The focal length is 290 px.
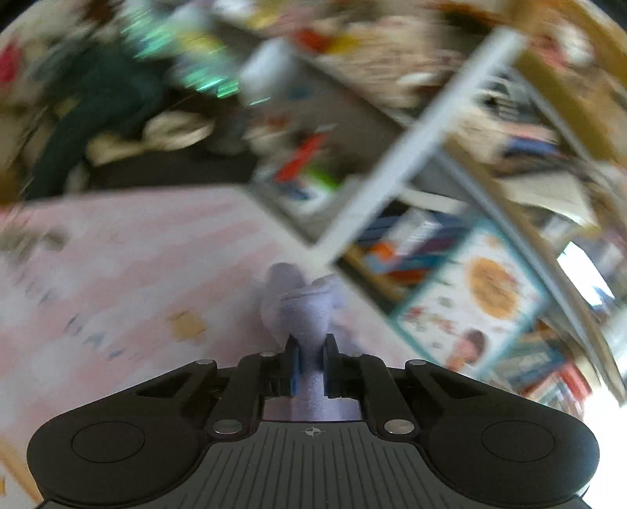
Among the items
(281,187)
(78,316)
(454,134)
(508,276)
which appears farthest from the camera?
(281,187)

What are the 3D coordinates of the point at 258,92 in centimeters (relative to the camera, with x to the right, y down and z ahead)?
(-14.2, -45.6, 64.2)

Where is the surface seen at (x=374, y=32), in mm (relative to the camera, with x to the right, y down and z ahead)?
(110, -437, 398)

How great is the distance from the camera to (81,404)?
12.0cm

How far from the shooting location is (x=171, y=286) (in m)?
0.25

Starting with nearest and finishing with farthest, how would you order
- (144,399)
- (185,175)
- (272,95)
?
(144,399), (185,175), (272,95)

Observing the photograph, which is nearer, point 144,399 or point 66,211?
point 144,399

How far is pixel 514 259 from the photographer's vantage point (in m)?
0.49

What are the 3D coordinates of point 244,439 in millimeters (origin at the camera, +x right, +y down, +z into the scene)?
(-15, 37, 55)

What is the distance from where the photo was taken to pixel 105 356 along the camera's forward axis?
155 mm

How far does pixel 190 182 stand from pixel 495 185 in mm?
504

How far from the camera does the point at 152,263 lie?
0.25 m

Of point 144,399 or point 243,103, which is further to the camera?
point 243,103

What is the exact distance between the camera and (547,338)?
52.5 centimetres

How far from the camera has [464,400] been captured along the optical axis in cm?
6.5

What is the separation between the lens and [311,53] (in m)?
0.50

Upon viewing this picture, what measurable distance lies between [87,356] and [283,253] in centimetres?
33.4

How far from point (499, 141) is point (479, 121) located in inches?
2.02

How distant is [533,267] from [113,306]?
740mm

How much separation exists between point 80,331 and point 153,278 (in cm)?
9.4

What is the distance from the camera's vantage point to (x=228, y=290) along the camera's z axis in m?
0.30

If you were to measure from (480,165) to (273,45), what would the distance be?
51.6cm

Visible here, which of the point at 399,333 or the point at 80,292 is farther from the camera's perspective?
the point at 399,333
